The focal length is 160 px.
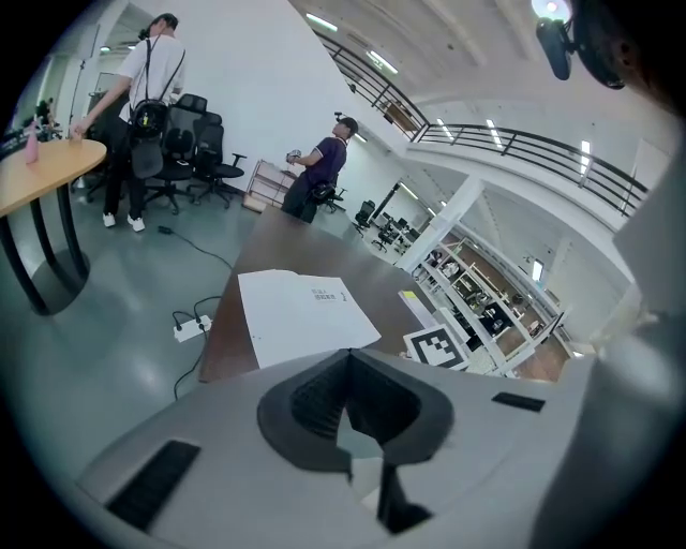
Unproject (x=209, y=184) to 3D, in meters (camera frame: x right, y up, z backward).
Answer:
(-1.927, 1.221, -1.702)

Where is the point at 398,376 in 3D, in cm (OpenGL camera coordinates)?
(2.5, -5.1, -6.8)

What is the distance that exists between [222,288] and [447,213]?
10.497 feet

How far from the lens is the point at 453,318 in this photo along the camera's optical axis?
35.93 inches

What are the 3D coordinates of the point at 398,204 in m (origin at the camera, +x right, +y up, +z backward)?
(1.920, 2.530, -5.648)

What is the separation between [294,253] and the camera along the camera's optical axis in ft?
1.89

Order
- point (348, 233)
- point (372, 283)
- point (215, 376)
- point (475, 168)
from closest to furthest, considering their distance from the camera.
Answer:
point (215, 376)
point (372, 283)
point (475, 168)
point (348, 233)

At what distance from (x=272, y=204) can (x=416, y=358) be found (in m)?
2.81

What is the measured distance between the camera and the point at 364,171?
486.1 cm

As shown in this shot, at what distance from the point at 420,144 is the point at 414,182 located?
6.912 feet

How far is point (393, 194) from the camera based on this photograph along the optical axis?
547.1cm

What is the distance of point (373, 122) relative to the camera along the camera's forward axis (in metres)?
3.15

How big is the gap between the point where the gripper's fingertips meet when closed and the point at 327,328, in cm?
30.9

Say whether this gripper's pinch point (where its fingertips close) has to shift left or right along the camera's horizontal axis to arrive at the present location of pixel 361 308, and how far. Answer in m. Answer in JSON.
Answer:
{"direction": "right", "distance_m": 0.045}

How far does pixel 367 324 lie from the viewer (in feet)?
1.67

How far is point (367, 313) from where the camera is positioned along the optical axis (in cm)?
55.9

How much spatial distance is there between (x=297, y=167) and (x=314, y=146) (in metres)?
0.42

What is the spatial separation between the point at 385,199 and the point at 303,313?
6077 millimetres

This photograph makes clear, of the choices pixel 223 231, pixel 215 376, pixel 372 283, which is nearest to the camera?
pixel 215 376

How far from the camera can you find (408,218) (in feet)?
19.42

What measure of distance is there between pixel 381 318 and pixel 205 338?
3.358ft

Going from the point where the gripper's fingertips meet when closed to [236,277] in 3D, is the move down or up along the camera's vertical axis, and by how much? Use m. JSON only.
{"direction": "up", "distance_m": 0.040}

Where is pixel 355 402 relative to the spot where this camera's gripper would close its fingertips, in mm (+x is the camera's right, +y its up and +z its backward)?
(-2, -35, 18)

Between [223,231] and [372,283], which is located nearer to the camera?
[372,283]

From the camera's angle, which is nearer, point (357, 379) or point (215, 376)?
point (357, 379)

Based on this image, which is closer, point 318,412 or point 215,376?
point 318,412

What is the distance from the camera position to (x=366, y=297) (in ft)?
2.08
